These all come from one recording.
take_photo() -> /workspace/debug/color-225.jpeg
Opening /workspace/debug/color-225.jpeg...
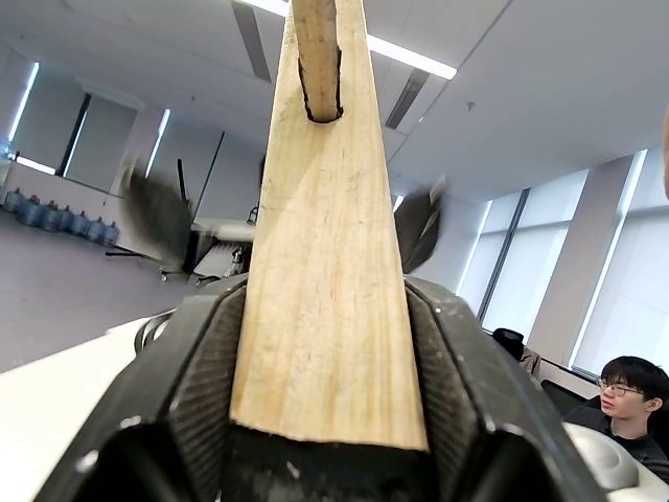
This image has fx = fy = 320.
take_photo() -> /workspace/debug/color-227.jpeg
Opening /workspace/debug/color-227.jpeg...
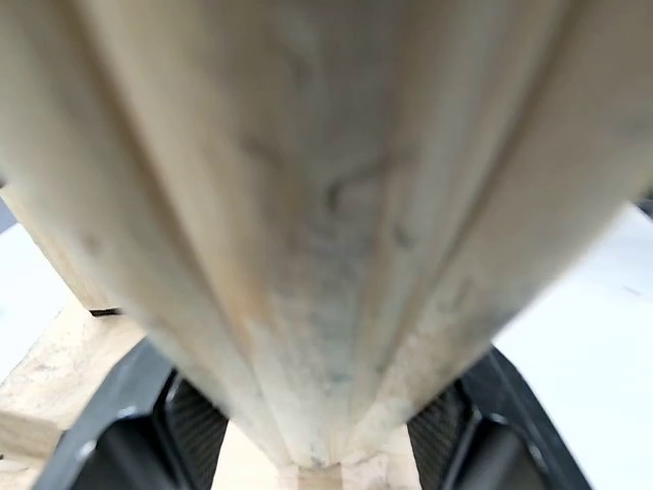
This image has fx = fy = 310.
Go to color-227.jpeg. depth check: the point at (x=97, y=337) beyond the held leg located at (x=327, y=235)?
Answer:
Yes
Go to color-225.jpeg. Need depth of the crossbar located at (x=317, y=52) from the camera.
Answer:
8.8 centimeters
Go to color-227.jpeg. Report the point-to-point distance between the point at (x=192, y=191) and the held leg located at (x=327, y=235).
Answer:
1.7 centimeters
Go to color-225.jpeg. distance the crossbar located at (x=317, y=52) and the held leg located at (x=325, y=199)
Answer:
4.0 centimeters
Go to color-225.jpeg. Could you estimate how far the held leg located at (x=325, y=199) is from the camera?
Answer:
8.9 centimeters
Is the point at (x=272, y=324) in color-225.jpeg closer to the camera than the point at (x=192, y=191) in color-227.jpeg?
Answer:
No
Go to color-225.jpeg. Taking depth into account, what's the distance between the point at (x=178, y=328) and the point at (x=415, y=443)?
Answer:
5.3 centimeters
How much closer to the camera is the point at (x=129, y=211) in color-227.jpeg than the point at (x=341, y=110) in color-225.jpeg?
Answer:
6.5 centimeters
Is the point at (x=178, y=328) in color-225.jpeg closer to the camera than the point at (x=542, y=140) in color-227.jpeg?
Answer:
No
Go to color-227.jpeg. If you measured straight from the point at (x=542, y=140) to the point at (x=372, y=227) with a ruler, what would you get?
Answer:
2.1 centimeters
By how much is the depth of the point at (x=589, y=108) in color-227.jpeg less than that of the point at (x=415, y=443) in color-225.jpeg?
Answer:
3.0 centimeters
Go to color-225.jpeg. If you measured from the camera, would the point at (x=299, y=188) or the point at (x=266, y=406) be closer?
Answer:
The point at (x=266, y=406)
